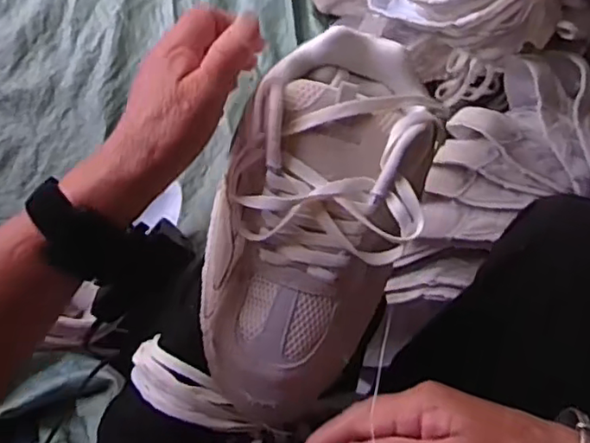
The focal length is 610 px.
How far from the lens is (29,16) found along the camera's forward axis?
0.942 m

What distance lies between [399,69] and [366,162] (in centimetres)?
7.2

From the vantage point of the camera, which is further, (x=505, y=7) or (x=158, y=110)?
(x=505, y=7)

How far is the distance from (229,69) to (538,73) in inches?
20.35

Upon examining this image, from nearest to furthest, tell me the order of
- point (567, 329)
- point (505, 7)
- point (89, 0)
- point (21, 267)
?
point (21, 267)
point (567, 329)
point (505, 7)
point (89, 0)

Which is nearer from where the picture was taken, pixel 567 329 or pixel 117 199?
pixel 117 199

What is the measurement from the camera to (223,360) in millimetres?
409

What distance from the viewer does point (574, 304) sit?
46.0 centimetres

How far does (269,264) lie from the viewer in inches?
15.48

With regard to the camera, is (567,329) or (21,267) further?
(567,329)

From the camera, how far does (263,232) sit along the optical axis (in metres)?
0.384

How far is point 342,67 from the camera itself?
16.06 inches

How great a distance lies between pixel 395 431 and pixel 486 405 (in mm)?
53

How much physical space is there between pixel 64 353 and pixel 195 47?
508 millimetres

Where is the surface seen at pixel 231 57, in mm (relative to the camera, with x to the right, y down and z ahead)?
(-36, -94, 356)

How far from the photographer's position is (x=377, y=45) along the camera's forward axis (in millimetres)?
394

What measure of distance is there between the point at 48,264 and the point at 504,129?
580 millimetres

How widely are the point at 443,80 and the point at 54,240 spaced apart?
669 millimetres

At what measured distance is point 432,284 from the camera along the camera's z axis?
0.728 meters

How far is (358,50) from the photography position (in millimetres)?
399

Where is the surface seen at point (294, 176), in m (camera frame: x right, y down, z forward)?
(0.000, -0.028, 0.373)

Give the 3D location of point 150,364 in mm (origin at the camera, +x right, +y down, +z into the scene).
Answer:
(-110, 110, 474)

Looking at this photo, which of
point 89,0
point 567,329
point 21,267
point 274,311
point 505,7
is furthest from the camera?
point 89,0
